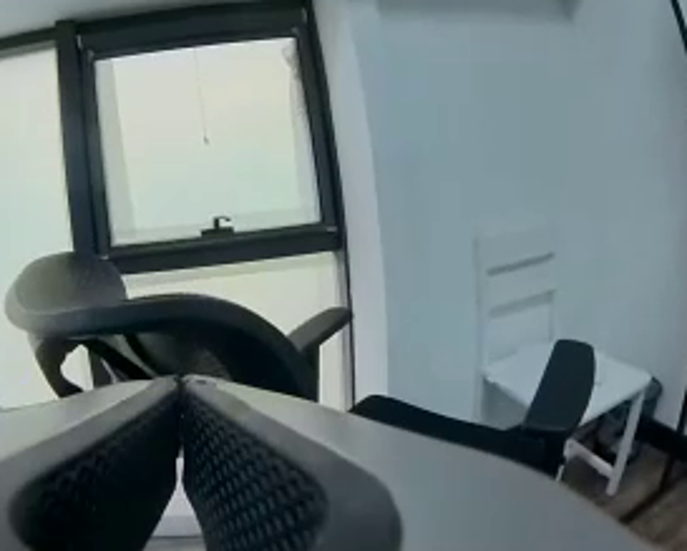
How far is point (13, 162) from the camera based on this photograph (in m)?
0.963

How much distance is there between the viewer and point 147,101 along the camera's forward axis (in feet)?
3.655

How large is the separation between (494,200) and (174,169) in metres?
1.103

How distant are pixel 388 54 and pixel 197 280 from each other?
1001 millimetres

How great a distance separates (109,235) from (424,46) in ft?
4.112

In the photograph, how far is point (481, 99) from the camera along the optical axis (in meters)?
1.267

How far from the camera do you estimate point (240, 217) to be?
1.325 meters

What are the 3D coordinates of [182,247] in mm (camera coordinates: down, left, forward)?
(-81, 537, 1226)

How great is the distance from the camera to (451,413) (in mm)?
1426

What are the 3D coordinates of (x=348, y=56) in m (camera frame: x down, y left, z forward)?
(-0.650, -0.053, 1.074)

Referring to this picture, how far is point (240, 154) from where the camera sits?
1.278 metres

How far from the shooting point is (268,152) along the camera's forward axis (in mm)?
1314

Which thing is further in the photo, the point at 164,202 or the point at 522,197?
the point at 522,197

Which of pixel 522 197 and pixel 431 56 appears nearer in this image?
pixel 431 56

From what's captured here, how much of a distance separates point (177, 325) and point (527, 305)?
4.709 ft

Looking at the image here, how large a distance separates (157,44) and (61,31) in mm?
359

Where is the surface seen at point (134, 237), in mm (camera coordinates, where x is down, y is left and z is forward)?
(-111, 719, 1200)

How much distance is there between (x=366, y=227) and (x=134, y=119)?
2.890 feet

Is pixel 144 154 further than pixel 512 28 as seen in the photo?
No

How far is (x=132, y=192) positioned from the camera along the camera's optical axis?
3.821ft

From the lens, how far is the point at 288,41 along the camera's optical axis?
125.5cm
